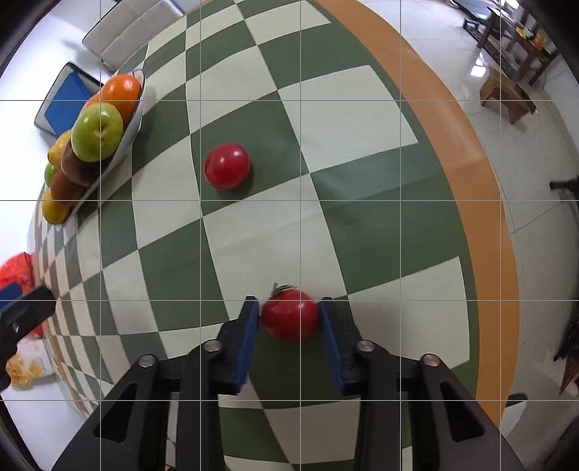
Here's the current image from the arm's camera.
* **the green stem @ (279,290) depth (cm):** 13
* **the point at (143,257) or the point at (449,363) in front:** point at (449,363)
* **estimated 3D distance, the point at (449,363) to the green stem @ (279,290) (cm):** 13
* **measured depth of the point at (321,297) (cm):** 13
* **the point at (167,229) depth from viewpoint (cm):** 16
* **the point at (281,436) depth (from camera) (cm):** 13
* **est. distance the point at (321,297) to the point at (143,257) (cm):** 15
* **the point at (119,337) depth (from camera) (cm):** 18
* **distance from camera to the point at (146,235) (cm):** 17
